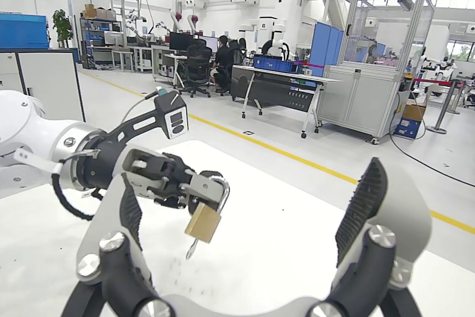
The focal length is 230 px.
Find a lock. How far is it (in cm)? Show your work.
Location: (202, 225)
Endpoints: (196, 239), (211, 208)
Size in the image = sqrt((211 - 196)^2 + (239 - 208)^2) = 34 px
Actual size: about 3.6 cm
Distance from the camera = focal length * actual size / size in the image = 230 * 3.6 / 34 = 24.4 cm
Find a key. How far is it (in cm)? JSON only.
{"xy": [192, 250], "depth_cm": 35.4}
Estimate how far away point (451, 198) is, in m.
1.936
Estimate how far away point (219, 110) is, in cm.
421.2
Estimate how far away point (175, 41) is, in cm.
521.8
